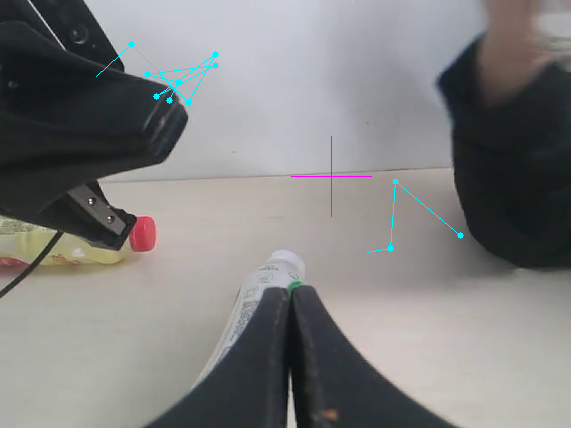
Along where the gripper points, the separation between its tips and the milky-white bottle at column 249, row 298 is 7.8 in.
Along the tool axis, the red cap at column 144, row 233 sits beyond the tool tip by 13.8 in.
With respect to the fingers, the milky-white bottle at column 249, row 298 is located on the left.
